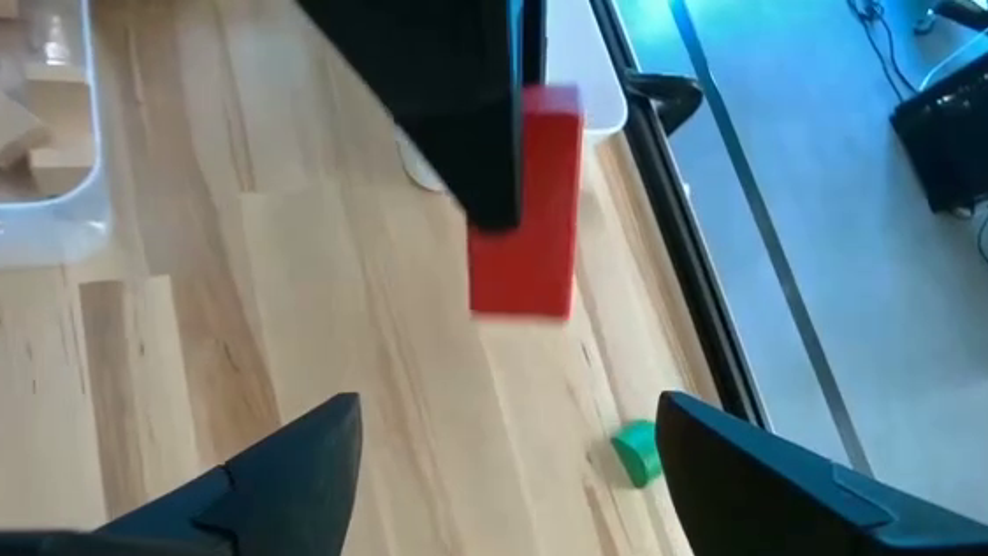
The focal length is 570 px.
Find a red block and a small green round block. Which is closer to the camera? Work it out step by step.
Red block: pixel (523, 261), depth ≈ 15.2 cm
Small green round block: pixel (635, 440), depth ≈ 38.4 cm
Depths: 15.2 < 38.4
Closer: red block
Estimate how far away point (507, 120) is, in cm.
12.5
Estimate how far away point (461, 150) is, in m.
0.13
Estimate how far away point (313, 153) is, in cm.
37.5
